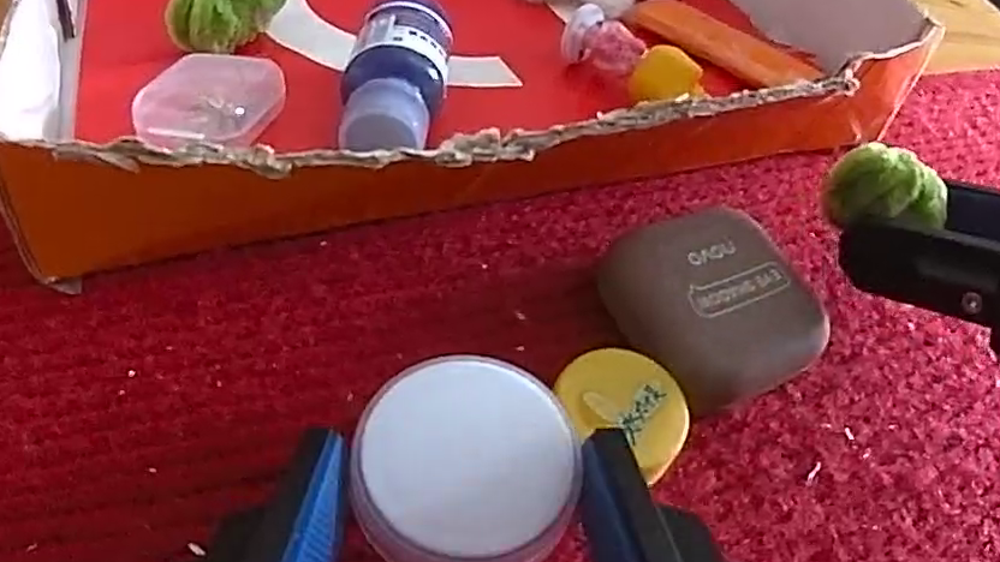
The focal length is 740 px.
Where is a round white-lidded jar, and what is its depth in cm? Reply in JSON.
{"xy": [465, 512], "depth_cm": 11.1}
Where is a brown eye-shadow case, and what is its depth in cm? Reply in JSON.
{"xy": [715, 302], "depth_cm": 15.6}
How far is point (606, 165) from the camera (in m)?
0.185
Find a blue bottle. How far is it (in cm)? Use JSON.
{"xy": [397, 67], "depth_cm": 17.7}
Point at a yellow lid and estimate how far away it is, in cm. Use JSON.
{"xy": [625, 398], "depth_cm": 14.4}
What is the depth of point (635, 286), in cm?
16.2
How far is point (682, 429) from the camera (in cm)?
14.1
